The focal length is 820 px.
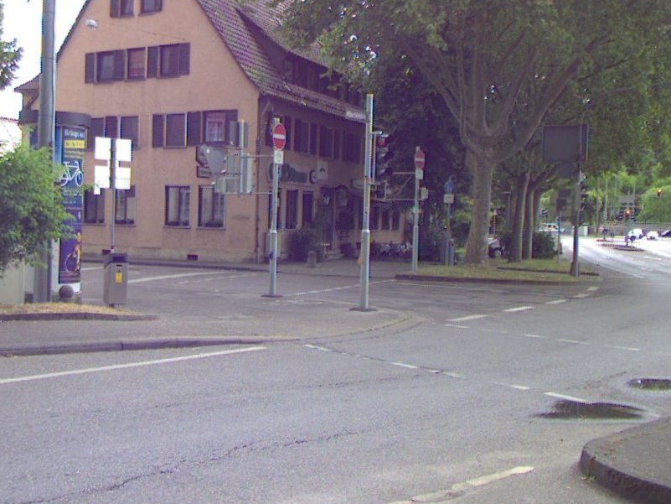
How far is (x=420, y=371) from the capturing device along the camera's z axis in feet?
30.2

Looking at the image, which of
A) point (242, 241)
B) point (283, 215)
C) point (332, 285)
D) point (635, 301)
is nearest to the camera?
point (635, 301)

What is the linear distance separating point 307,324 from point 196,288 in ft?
24.6

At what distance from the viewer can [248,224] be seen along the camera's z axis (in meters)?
32.5

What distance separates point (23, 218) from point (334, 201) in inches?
1140

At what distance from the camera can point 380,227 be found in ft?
153

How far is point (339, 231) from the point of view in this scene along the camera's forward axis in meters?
40.9

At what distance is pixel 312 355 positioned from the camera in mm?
9864

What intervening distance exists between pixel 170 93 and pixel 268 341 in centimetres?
2481

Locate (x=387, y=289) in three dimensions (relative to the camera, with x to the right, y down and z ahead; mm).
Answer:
(1198, 897, 21238)

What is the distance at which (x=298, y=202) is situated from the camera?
36573 millimetres

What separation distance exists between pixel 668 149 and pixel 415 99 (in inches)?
1153

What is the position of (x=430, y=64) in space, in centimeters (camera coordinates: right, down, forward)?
(387, -760, 3613)

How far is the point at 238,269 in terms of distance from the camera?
26.3m

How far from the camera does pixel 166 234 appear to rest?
111 feet

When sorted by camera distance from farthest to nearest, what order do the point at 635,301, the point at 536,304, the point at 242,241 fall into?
the point at 242,241, the point at 635,301, the point at 536,304

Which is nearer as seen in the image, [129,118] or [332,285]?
[332,285]

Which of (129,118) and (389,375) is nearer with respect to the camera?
(389,375)

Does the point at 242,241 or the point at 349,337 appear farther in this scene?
the point at 242,241

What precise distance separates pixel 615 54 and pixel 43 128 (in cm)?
2850

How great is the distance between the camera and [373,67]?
31.2 metres

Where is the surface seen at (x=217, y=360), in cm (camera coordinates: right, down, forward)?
(-132, 116, 917)

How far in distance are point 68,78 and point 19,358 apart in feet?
97.8
